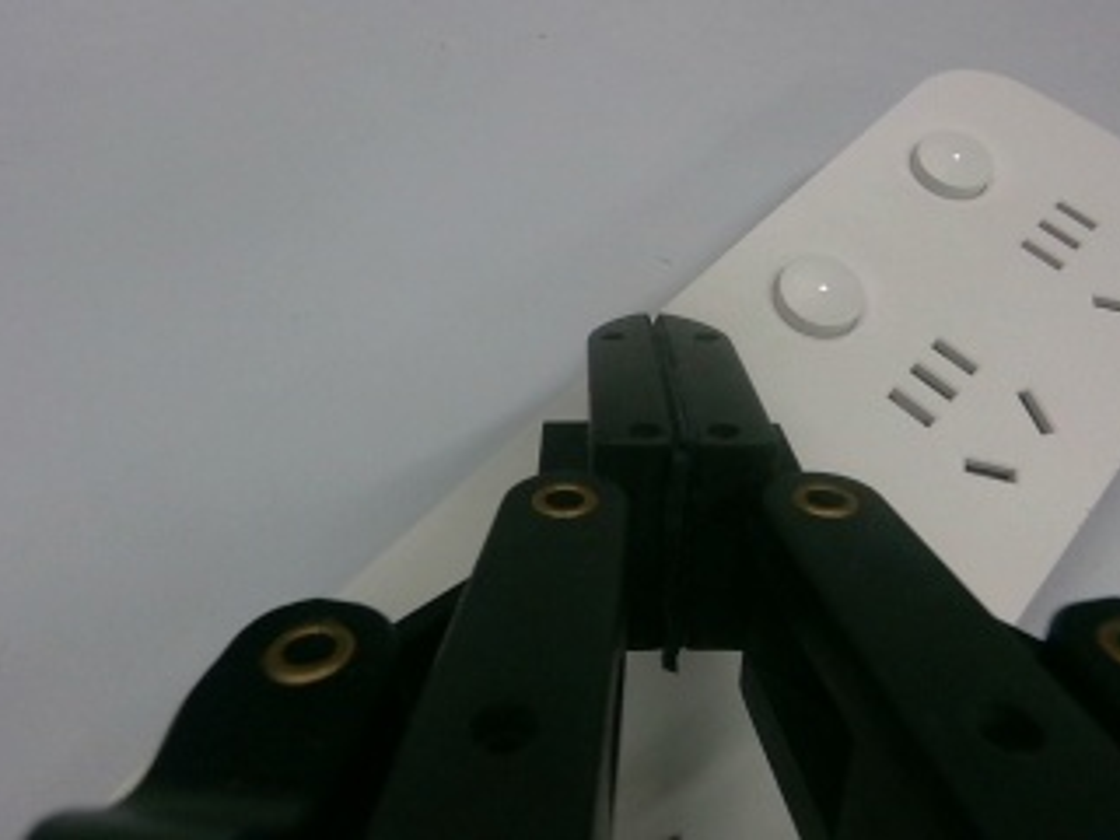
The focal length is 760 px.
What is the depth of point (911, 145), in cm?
14.2
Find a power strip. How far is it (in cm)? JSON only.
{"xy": [967, 306], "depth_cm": 12.6}
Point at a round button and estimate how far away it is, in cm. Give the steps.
Pixel: (950, 159)
Endpoints: (911, 166), (992, 166)
Size in the image = 992 - 911 = 81 px
True size ~ 1.6 cm
Depth = focal length * true size / size in the image = 760 * 1.6 / 81 = 15.0 cm
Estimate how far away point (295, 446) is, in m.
0.14
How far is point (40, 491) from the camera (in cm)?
13.6
